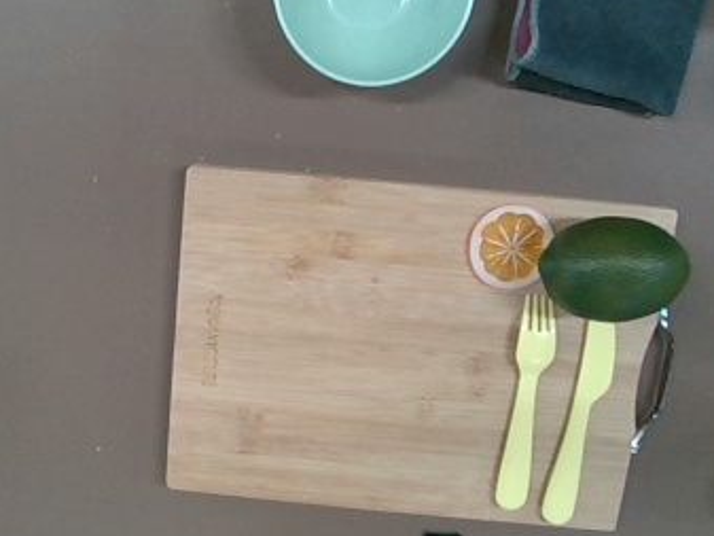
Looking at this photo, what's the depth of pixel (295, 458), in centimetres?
59 centimetres from the camera.
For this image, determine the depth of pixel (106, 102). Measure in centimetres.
Its depth is about 54 centimetres.
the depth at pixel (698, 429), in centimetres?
Its depth is about 63 centimetres.
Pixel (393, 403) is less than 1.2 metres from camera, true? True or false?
True
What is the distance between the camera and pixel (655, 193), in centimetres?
Around 59 centimetres.
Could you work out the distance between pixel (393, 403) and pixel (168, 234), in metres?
That's roughly 0.20 metres.
